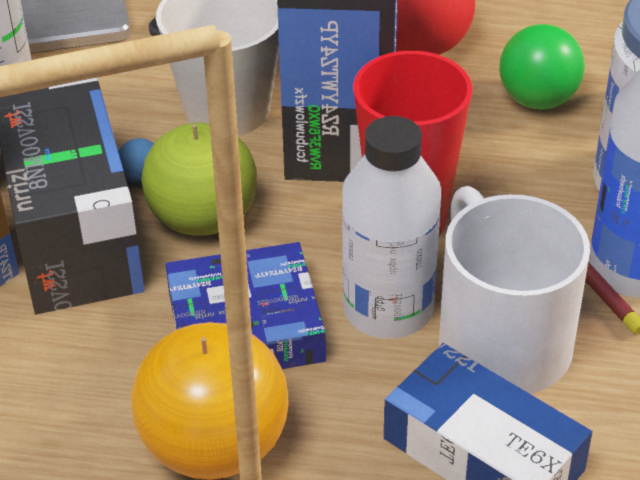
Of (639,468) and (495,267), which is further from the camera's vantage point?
(495,267)

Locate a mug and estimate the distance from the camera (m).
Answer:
[514,261], 0.831 m

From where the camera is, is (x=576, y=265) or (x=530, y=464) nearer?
(x=530, y=464)

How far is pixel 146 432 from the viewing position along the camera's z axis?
731 millimetres

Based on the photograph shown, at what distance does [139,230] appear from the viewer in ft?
2.96

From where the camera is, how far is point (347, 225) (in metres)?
0.79

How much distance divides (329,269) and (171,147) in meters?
0.12

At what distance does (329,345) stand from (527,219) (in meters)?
0.13

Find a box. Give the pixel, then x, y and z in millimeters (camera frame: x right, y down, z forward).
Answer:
[481, 424], at (83, 95, 743)

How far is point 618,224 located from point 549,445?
155 mm

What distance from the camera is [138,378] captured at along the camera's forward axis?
2.426 feet

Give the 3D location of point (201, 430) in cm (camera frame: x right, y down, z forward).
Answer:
(-5.9, 9.4, 71.5)

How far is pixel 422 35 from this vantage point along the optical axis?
979 millimetres

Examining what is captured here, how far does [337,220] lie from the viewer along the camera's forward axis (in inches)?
35.62

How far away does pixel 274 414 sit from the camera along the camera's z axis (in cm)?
73.3

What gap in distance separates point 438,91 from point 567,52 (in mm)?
126

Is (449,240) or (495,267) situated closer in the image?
(449,240)

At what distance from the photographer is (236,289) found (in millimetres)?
476

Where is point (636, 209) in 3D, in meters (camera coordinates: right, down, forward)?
(0.177, -0.017, 0.809)
